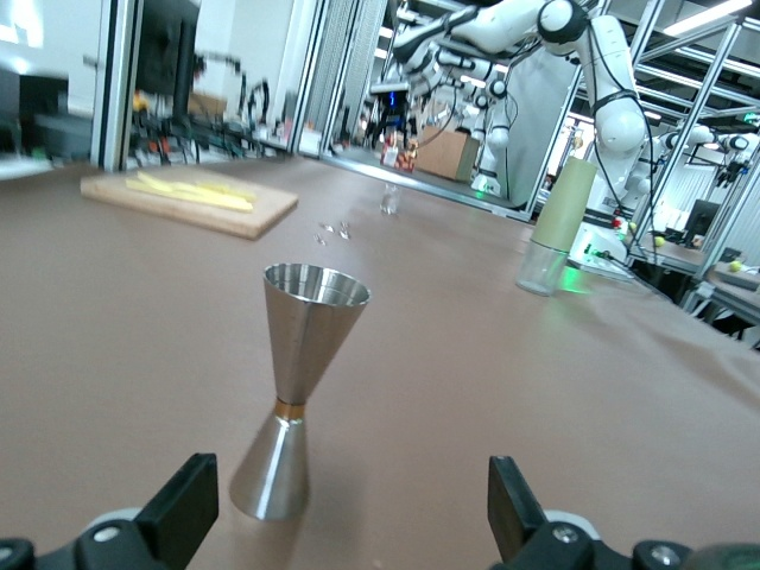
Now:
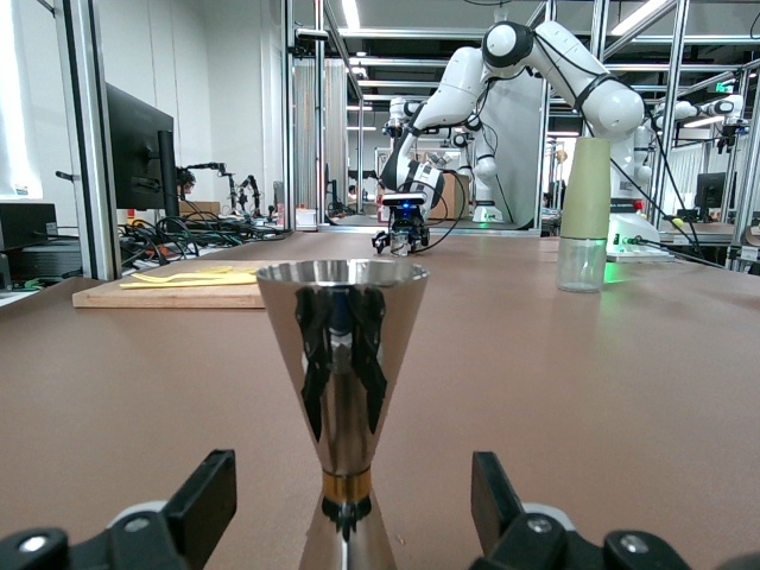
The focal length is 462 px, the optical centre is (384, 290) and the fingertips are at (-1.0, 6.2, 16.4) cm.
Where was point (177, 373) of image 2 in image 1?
[172, 286]
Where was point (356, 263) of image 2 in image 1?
[330, 272]
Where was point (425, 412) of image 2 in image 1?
[362, 367]
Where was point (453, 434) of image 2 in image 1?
[376, 389]
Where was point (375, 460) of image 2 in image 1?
[313, 395]
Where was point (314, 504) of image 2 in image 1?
[264, 414]
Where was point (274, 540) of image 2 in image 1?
[232, 431]
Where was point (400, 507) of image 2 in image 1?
[322, 430]
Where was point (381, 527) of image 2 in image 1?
[304, 439]
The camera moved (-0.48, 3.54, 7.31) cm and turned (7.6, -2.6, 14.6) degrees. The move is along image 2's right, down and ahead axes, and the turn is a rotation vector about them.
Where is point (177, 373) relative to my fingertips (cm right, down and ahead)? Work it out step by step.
In image 1: (172, 286)
Lens distortion: small
Corrected for the turn = (172, 286) rotated by (-7.6, 2.6, -14.6) degrees = (207, 397)
Disparity in x = 207 - 177 = 30 px
Pixels from centre = 207 - 384 = -177 px
Depth = (focal length * move right - pixels from centre * move ahead) / disparity = (462 * (-0.48) - (-177) * 7.31) / 30 = (-221.76 - (-1293.87)) / 30 = 1072.11 / 30 = 35.7 cm
Right of the camera = (x - centre x) * depth / focal length = (177 - 384) * 35.7 / 462 = -16.0 cm
Down from the camera = (y - centre y) * depth / focal length = (373 - 290) * 35.7 / 462 = 6.4 cm
From the fingertips = (right, down, depth) - fingertips = (-16.0, 6.4, 35.7) - (-1.0, 6.2, 16.4) = (-15.0, 0.2, 19.3) cm
Would the fingertips close on that exact spot? no
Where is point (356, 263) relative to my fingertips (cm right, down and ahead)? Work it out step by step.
In image 1: (330, 272)
Lens distortion: small
Corrected for the turn = (330, 272) rotated by (-7.6, 2.6, -14.6) degrees = (356, 344)
Disparity in y = 344 - 263 = 81 px
Pixels from centre = 344 - 290 = 54 px
Depth = (focal length * move down - pixels from centre * move ahead) / disparity = (462 * 3.54 - 54 * 7.31) / 81 = (1635.48 - 394.74) / 81 = 1240.74 / 81 = 15.3 cm
Right of the camera = (x - centre x) * depth / focal length = (356 - 384) * 15.3 / 462 = -0.9 cm
Down from the camera = (y - centre y) * depth / focal length = (263 - 290) * 15.3 / 462 = -0.9 cm
From the fingertips = (right, down, depth) - fingertips = (-0.9, -0.9, 15.3) - (-1.0, 6.2, 16.4) = (0.1, -7.1, -1.1) cm
Would the fingertips close on that exact spot? no
